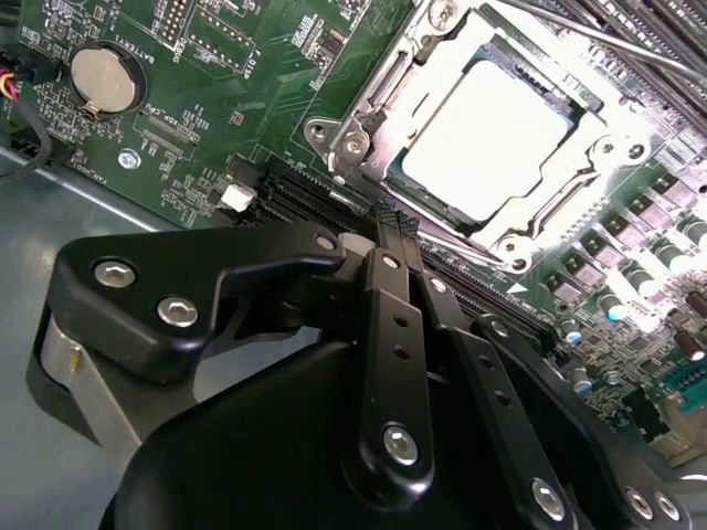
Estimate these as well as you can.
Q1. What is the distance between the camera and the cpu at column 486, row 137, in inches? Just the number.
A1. 6

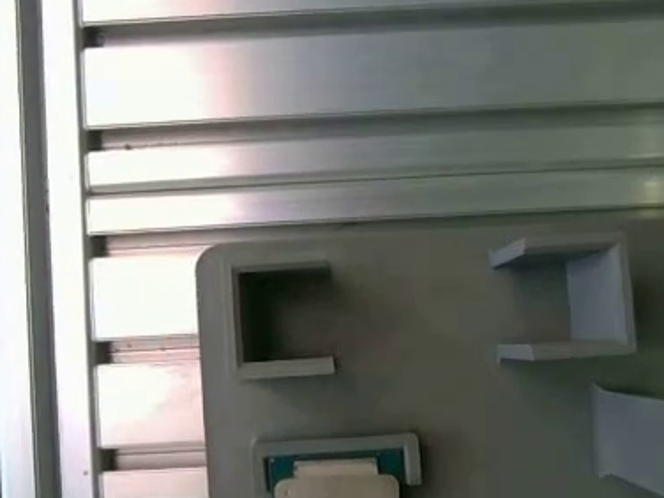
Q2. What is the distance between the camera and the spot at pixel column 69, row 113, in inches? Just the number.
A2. 11

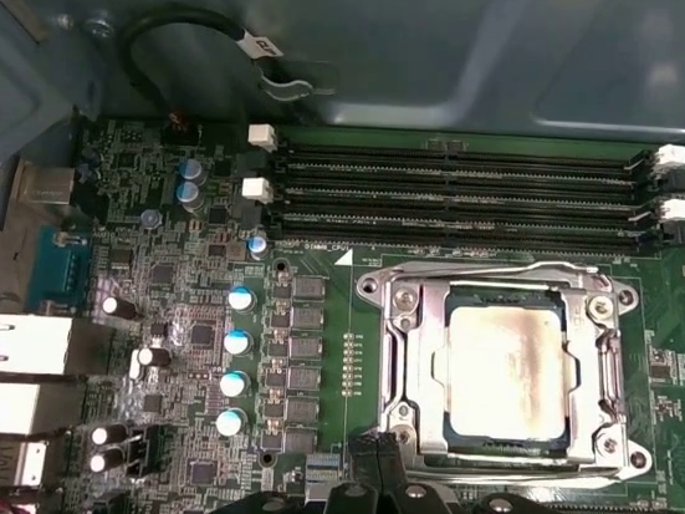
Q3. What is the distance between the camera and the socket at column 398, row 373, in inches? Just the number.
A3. 7

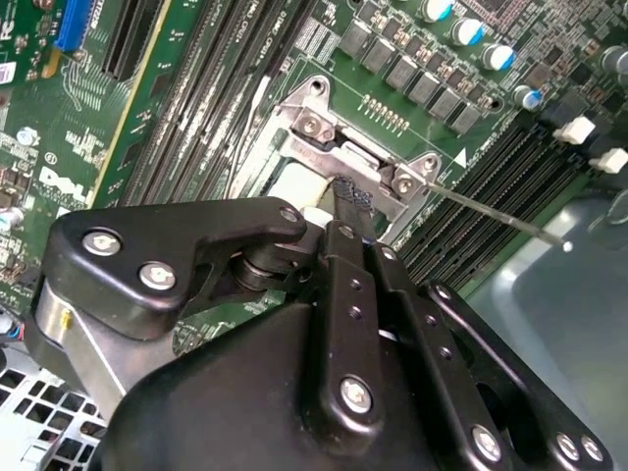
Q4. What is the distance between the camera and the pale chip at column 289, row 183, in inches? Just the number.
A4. 6

